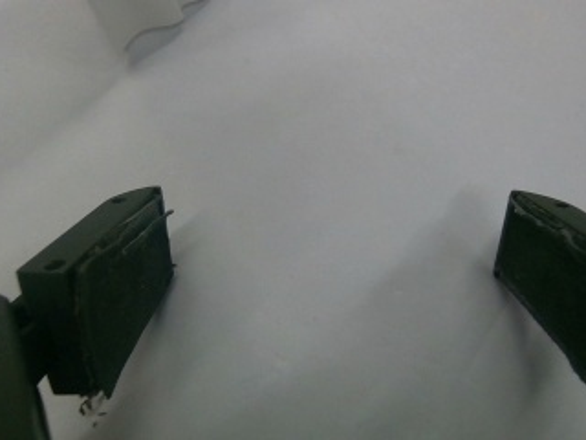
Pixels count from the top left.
what is distance between the point at (281, 52) and the point at (59, 343)
A) 2 inches
B) 4 inches
C) 8 inches
Answer: B)
I want to know how far the point at (281, 52) is from the camera.
A) 1 inch
B) 5 inches
C) 3 inches
Answer: B)
Out of the point at (222, 149) and the point at (59, 343), which one is the farther away?
A) the point at (59, 343)
B) the point at (222, 149)
Answer: B)
